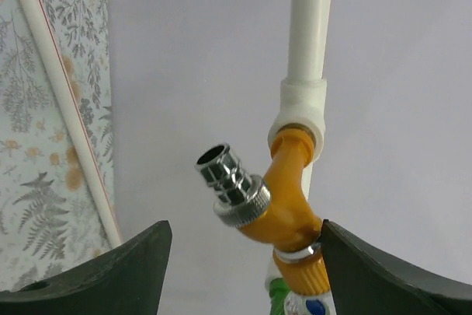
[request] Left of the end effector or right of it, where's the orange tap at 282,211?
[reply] right
